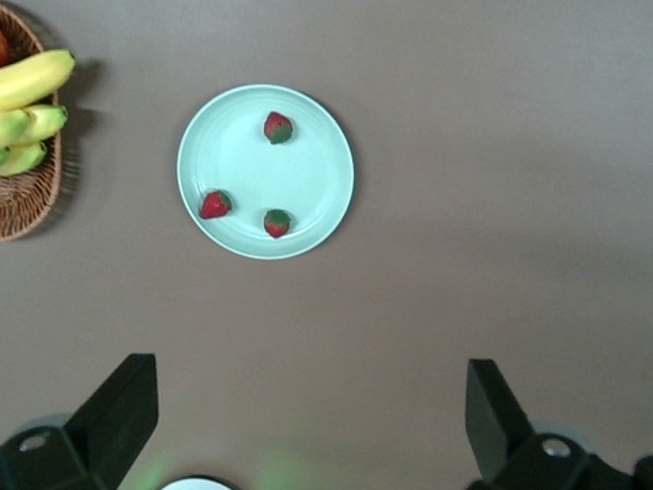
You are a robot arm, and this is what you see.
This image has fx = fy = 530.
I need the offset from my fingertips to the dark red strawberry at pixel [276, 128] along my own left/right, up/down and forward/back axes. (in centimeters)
left: 6.6 cm, up: 9.2 cm, forward: 42.5 cm
